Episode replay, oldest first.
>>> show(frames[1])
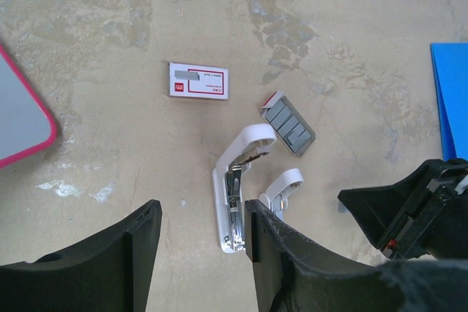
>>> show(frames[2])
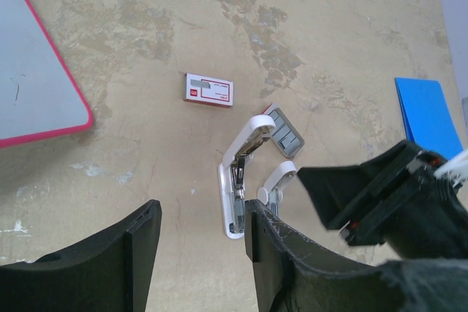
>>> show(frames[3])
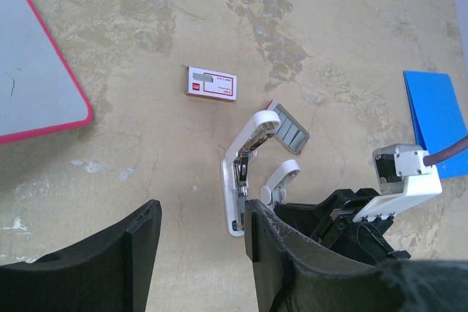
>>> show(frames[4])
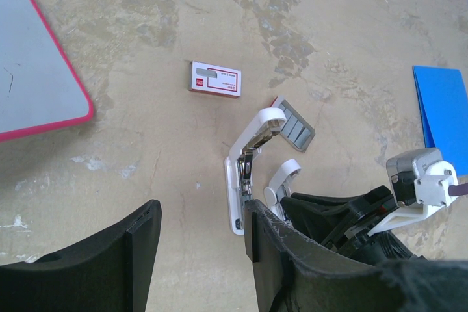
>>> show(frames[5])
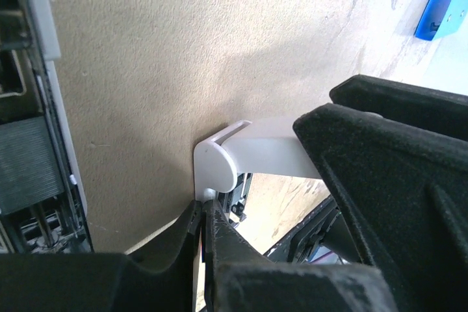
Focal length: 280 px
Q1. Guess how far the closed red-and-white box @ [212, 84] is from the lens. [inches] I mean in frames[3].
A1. About 14.7 in.

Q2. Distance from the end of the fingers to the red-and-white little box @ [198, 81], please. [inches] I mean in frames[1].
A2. Approximately 8.0 in.

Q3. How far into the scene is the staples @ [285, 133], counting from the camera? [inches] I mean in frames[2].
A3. Depth: 17.2 in.

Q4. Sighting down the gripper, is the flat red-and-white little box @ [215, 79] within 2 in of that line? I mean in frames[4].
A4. no

